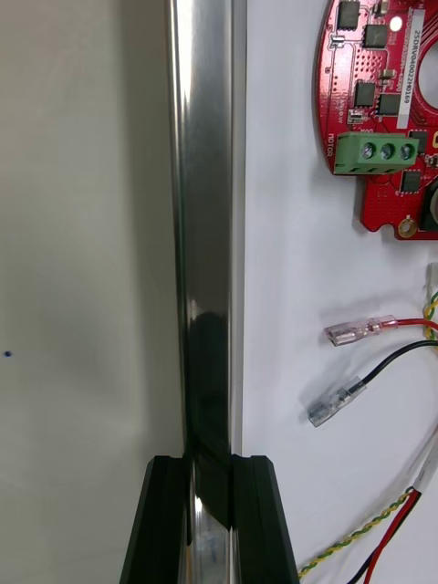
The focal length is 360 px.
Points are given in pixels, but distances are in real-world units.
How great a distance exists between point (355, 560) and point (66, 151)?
207 millimetres

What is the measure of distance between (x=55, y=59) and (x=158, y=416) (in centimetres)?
10.2

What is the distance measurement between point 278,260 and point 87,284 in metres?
0.057

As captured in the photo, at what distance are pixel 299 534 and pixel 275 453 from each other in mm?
48

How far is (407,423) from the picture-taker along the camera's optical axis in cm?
15.0

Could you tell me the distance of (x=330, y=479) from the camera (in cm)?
14.4

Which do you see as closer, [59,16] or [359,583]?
[59,16]

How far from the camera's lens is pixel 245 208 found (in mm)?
104

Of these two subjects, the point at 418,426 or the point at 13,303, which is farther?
the point at 418,426

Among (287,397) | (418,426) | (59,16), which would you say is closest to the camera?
(59,16)

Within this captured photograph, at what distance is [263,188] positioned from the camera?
0.337 ft

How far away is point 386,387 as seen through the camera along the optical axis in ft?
0.459

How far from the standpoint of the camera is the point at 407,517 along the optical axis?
171 mm

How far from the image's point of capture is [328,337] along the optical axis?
12.5 cm

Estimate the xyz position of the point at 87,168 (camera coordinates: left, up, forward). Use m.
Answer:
(0.031, 0.031, 0.090)

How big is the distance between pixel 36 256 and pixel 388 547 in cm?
20.5

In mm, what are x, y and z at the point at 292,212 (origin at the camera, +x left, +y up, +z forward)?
(-24, 24, 107)

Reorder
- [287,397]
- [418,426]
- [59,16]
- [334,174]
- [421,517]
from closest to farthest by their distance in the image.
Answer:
[59,16]
[334,174]
[287,397]
[418,426]
[421,517]

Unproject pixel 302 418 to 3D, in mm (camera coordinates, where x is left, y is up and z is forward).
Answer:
(-34, -47, 133)

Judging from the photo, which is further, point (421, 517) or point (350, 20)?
point (421, 517)

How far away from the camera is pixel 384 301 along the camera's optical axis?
0.126 m

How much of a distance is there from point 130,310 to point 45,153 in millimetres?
46

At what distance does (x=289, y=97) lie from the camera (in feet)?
0.318
